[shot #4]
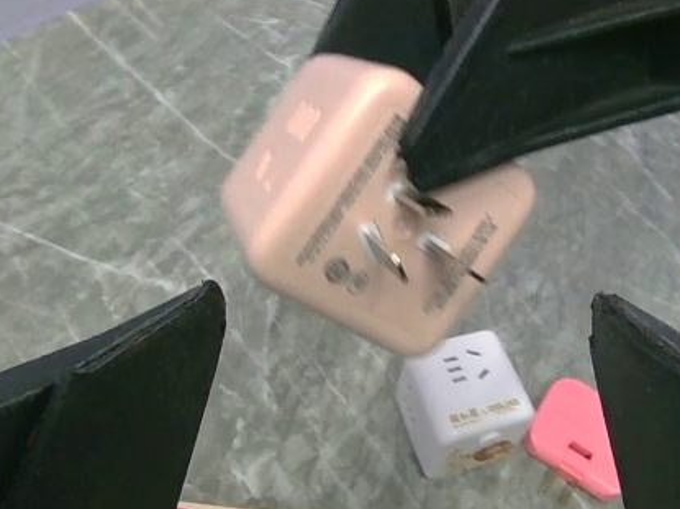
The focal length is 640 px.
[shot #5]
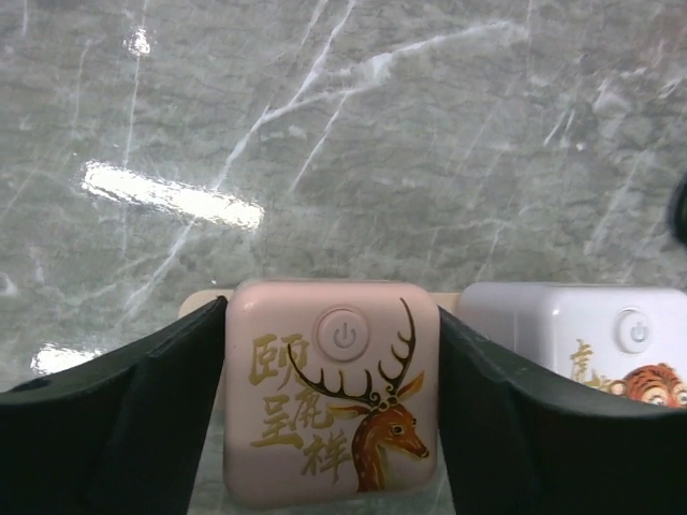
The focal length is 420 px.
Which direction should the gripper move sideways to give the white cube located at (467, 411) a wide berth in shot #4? left
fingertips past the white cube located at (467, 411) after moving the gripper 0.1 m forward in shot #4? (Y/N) Y
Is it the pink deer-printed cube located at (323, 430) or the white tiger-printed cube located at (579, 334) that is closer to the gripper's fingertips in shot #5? the pink deer-printed cube
